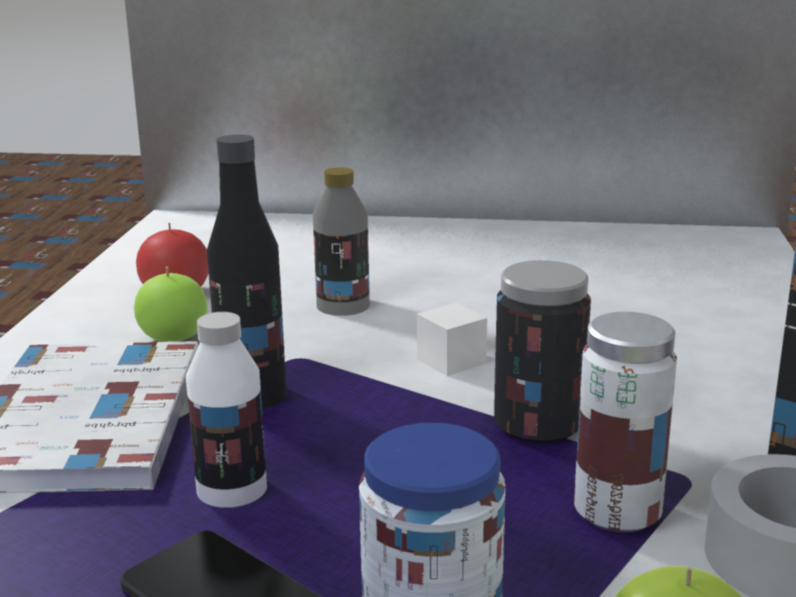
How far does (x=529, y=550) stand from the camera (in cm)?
71.5

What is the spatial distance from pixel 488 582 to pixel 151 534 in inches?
10.23

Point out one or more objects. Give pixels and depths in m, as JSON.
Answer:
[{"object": "book", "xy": [91, 415], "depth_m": 0.862}]

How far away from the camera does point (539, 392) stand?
0.828 meters

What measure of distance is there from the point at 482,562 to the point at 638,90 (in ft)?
2.877

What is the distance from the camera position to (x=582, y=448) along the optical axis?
727 millimetres

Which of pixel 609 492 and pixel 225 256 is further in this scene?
pixel 225 256

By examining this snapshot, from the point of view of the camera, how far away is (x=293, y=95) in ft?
4.556

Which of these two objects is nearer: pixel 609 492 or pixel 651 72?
pixel 609 492

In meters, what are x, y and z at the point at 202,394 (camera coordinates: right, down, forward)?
(-0.137, 0.067, 0.737)

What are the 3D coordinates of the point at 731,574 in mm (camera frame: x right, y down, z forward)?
(213, 176, 674)

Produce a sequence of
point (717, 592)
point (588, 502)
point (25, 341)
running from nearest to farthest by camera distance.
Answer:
point (717, 592) < point (588, 502) < point (25, 341)

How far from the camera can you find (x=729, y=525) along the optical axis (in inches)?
26.32

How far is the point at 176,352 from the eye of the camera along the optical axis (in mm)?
976

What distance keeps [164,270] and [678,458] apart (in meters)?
0.570

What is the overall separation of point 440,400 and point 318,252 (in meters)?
0.249

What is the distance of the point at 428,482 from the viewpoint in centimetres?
57.7

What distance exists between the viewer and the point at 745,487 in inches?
28.18
